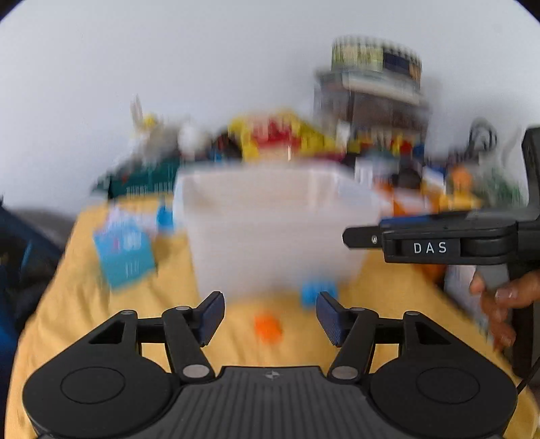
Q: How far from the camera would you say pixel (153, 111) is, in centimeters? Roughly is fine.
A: 60 centimeters
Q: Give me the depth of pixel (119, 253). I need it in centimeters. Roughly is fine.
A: 30 centimeters
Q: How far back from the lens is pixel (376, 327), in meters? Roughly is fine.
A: 0.09 meters
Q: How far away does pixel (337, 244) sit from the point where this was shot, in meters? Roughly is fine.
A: 0.31 meters
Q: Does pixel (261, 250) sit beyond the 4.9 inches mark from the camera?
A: yes
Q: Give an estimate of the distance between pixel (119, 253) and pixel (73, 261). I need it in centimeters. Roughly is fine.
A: 13 centimeters
